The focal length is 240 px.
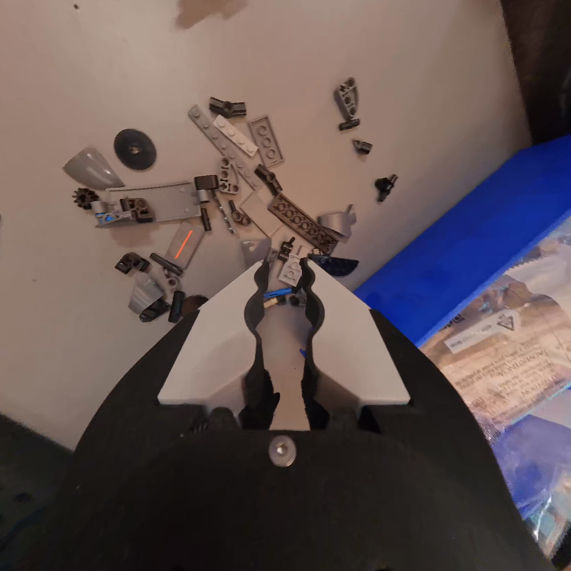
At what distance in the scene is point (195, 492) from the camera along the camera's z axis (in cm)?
4.4

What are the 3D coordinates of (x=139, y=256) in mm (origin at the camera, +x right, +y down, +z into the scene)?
(-105, -21, 172)

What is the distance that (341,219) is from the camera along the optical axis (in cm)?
19.6

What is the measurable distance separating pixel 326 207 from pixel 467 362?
5.64 inches

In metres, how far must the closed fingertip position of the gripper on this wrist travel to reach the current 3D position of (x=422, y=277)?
0.096

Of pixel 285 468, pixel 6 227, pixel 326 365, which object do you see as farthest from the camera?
pixel 6 227

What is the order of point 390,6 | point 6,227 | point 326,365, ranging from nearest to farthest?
point 326,365 < point 6,227 < point 390,6

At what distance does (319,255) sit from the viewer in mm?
202

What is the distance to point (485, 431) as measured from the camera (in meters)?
0.140

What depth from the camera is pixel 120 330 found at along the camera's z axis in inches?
7.12

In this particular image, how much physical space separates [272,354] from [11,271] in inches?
7.54

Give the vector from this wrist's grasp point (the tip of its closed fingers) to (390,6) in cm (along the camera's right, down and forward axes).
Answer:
(7.6, -18.9, 2.3)

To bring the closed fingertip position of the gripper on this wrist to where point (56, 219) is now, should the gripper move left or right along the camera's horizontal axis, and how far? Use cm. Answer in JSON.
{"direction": "left", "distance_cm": 14.9}

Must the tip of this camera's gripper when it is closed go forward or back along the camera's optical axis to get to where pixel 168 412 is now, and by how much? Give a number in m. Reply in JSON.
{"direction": "back", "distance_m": 0.093}

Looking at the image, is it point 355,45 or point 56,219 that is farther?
point 355,45

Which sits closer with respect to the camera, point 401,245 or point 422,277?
point 422,277

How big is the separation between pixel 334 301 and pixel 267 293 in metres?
0.107

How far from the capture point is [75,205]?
0.156m

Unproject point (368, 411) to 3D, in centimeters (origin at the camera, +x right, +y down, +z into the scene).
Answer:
(2.2, 3.3, 6.2)

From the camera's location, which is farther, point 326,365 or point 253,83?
point 253,83

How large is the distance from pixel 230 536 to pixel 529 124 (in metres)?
0.363

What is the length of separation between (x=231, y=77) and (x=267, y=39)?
35 mm

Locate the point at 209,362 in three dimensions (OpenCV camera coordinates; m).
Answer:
(-0.023, 0.023, 0.072)

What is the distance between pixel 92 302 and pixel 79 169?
0.089 meters

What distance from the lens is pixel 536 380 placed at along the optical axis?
5.22 inches

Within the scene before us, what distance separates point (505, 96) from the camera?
215 mm

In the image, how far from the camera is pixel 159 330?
188 millimetres
